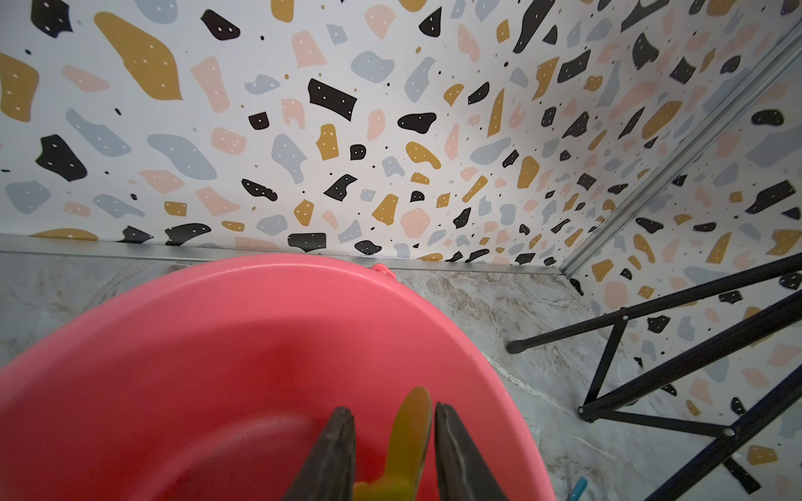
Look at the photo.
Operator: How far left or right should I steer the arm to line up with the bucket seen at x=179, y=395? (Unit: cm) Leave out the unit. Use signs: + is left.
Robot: 11.2
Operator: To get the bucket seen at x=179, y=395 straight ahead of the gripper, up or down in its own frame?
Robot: down
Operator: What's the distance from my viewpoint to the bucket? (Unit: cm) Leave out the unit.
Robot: 14.6
